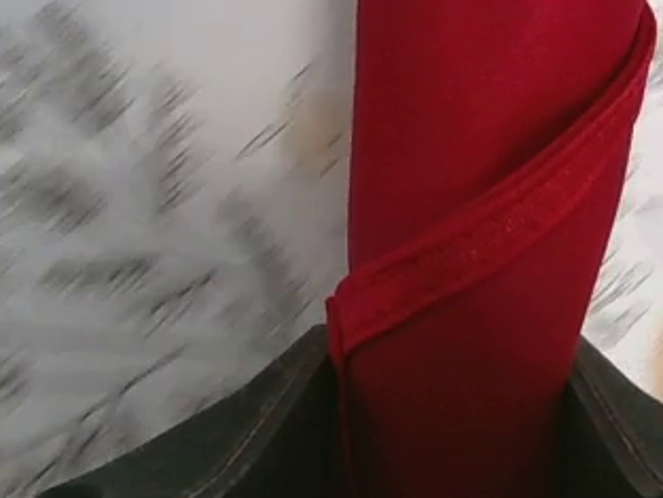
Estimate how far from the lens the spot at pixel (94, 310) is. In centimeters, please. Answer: 14.5 centimeters.
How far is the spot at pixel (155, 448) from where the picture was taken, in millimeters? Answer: 93 millimeters.
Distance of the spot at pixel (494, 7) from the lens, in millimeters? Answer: 114 millimeters.
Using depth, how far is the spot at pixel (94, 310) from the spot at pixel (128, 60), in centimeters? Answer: 4.2 centimeters.
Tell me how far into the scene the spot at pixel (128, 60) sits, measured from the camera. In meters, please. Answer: 0.138 meters.
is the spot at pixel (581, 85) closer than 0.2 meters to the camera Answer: Yep.
